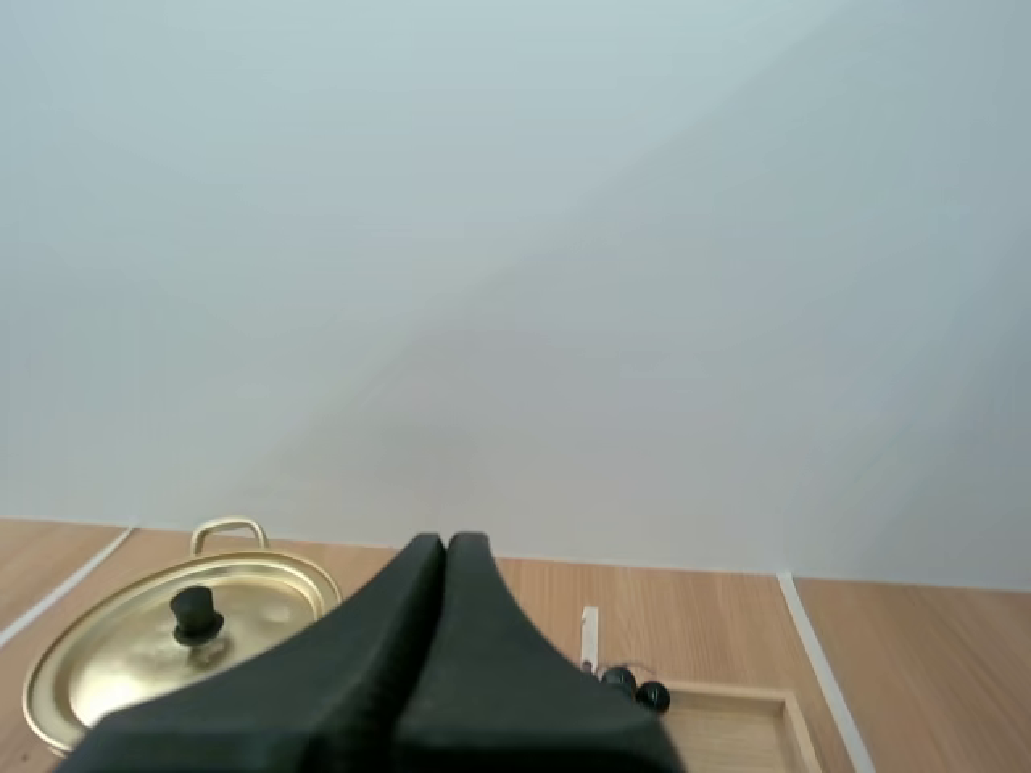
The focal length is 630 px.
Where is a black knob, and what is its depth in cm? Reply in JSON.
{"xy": [198, 624], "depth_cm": 36.5}
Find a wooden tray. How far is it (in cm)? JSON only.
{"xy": [725, 728], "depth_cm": 38.6}
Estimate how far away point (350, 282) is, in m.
0.489
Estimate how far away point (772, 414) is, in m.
0.486
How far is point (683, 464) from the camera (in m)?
0.512
